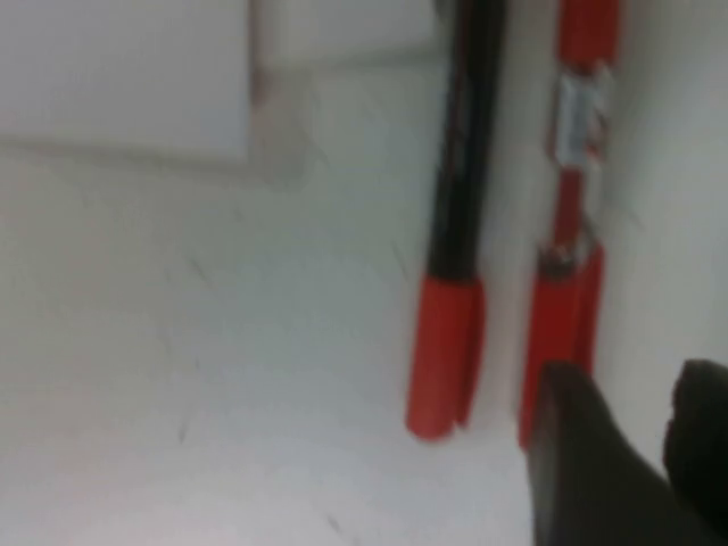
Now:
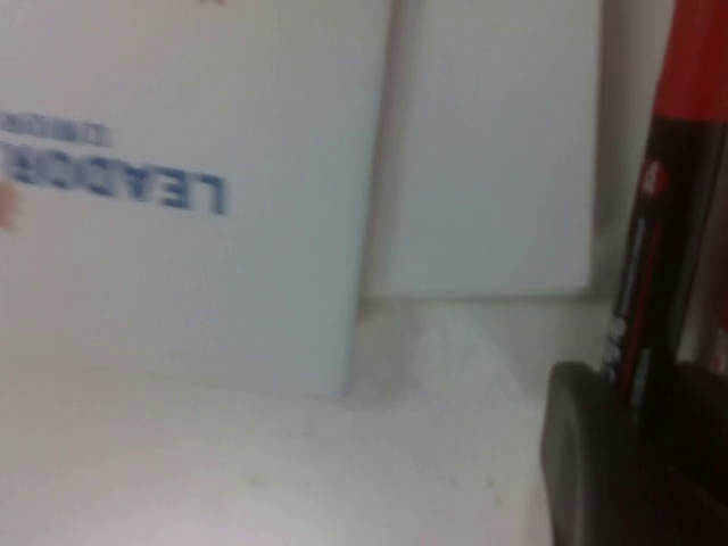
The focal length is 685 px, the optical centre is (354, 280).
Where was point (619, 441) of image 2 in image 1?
on the gripper
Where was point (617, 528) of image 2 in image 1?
on the gripper
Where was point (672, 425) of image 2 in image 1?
on the gripper
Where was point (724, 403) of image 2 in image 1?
on the gripper
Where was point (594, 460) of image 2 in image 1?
on the gripper
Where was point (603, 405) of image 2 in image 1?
on the gripper
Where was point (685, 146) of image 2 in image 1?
out of view
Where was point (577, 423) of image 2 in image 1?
on the gripper
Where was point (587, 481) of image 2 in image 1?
on the gripper
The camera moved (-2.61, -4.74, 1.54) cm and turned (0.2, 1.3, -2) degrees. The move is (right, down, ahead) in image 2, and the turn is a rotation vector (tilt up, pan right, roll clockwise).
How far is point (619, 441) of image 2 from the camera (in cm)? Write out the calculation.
Same point in image 1: it moves with the camera, so can't triangulate
Estimated depth ≈ 8.5 cm
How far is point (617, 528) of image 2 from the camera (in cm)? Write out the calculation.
Same point in image 1: it moves with the camera, so can't triangulate
Estimated depth ≈ 6.6 cm
